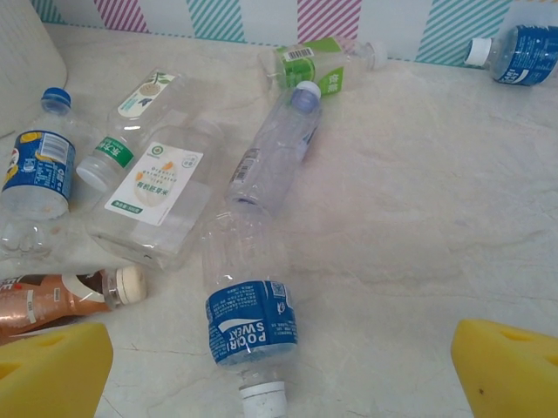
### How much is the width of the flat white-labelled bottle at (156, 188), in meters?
around 0.080 m

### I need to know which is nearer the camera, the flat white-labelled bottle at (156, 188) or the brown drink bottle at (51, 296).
the brown drink bottle

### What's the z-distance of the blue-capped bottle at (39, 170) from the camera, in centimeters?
around 33.5 cm

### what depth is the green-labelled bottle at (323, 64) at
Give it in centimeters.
around 40.2 cm

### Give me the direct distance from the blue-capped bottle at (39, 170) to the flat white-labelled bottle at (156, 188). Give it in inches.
around 4.9 in

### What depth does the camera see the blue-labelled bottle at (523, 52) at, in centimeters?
around 39.0 cm

